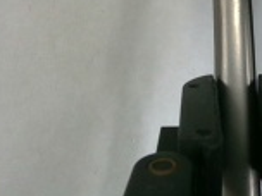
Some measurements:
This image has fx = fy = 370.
1. What's the depth to the steel knife at x=235, y=21?
[a] 0.275m [b] 0.128m [c] 0.187m [d] 0.087m
d
2. How do the surface at x=106, y=67 and the surface at x=204, y=124 compare, which is closer to the camera?
[a] the surface at x=204, y=124 [b] the surface at x=106, y=67
a
3. How far are the surface at x=106, y=67 and the steel knife at x=235, y=21 from each other?
[a] 0.149m [b] 0.256m [c] 0.087m [d] 0.440m
c
4. At what distance from the camera does the surface at x=104, y=184 appear?
[a] 0.047m [b] 0.089m [c] 0.025m [d] 0.168m
d
5. Report the point-to-point distance between the surface at x=204, y=124 and the surface at x=21, y=172.
[a] 0.193m [b] 0.115m
b
6. The surface at x=6, y=193 closer than 0.3m to the lens?
[a] Yes [b] No
a
7. i need the depth for the surface at x=21, y=172
[a] 0.116m [b] 0.169m [c] 0.080m
b
8. How far does the camera sit from the surface at x=121, y=81?
[a] 0.434m [b] 0.702m [c] 0.269m [d] 0.166m
d
